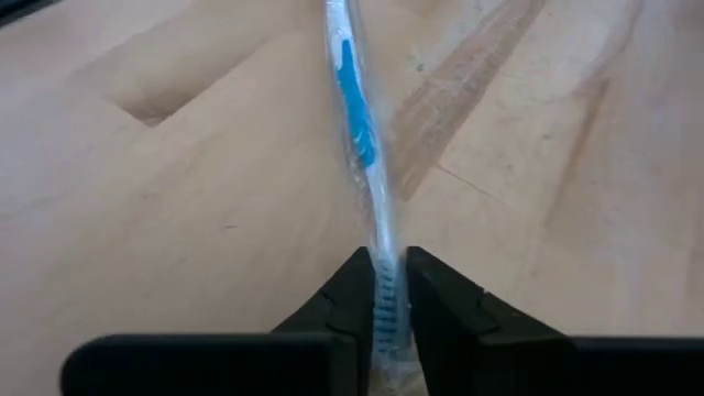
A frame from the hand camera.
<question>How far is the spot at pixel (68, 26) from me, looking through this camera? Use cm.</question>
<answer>15.6 cm.</answer>
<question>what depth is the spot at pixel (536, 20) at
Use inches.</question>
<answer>7.6 in.</answer>
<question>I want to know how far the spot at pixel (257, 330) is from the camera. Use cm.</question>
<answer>10.0 cm.</answer>
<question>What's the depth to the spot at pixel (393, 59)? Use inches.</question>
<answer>6.5 in.</answer>
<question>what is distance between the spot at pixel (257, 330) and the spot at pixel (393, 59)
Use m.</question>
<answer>0.129 m.</answer>
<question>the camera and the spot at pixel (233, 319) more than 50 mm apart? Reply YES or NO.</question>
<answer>YES.</answer>
